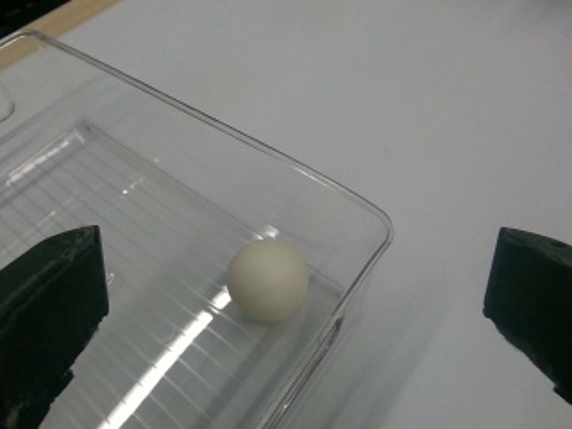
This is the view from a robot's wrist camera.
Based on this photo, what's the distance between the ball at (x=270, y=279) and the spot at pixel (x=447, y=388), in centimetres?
10.2 cm

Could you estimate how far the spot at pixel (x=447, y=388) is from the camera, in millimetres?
192 mm

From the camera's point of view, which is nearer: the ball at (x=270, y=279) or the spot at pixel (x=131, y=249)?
The ball at (x=270, y=279)

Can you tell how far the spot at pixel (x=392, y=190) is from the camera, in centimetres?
26.0 cm

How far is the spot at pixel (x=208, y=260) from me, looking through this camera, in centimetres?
23.0 cm

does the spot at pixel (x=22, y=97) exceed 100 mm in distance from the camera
Yes

